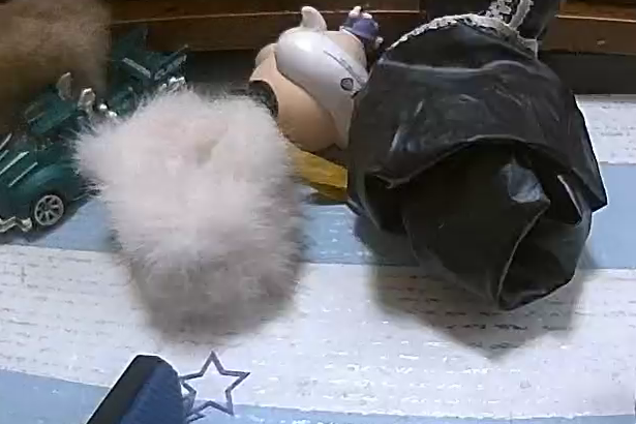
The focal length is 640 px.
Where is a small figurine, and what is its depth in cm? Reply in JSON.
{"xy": [316, 79], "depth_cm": 15.1}
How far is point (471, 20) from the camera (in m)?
0.133
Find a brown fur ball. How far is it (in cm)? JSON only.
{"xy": [28, 48], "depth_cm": 15.1}
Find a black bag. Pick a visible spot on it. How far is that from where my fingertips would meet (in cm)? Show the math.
Where the fingertips would meet: pixel (414, 370), depth ≈ 12.9 cm
Black bag: pixel (482, 151), depth ≈ 11.5 cm
Forward = object depth - fingertip depth = 11.5 - 12.9 = -1.4 cm
Right of the fingertips ≈ 1.2 cm
Down from the fingertips ≈ -4.4 cm
Straight-line distance = √(forward² + right² + down²) = √((-1.4)² + 1.2² + (-4.4)²) = 4.8 cm
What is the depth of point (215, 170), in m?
0.126
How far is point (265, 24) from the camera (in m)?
0.181
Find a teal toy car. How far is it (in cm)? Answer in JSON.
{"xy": [48, 151], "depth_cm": 14.7}
